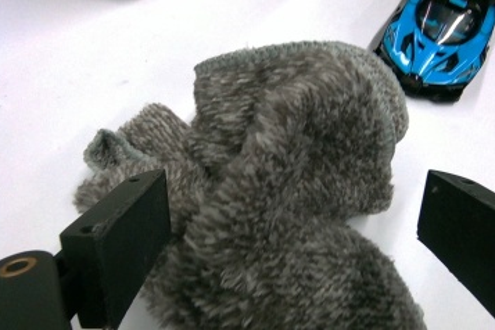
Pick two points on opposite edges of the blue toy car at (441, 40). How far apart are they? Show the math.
Actual size ≈ 6.5 cm
Opposite edges: (390, 22), (485, 56)
Apparent size = √((485 - 390)² + (56 - 22)²) = 101 px
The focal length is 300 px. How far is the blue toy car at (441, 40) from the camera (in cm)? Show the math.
Depth = focal length × actual size / apparent size = 300 × 6.5 / 101 = 19.3 cm
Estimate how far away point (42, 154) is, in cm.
16.8
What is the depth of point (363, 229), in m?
0.16
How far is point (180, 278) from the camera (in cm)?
8.0
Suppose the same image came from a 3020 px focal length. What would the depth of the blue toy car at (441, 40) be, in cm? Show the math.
Depth = focal length × actual size / apparent size = 3020 × 6.5 / 101 = 194.4 cm
